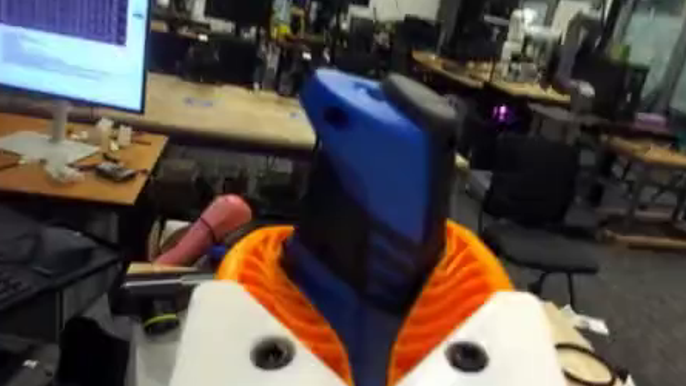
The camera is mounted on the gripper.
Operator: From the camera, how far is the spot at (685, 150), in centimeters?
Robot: I'd say 467.5 centimeters.
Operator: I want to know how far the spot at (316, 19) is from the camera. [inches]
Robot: Its depth is about 196.8 inches.
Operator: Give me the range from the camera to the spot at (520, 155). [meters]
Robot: The depth is 2.845 meters.
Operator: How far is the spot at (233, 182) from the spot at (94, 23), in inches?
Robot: Around 67.9 inches.
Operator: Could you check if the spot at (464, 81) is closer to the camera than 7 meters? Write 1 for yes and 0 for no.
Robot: 1
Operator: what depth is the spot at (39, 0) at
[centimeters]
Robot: Roughly 148.2 centimeters from the viewpoint.
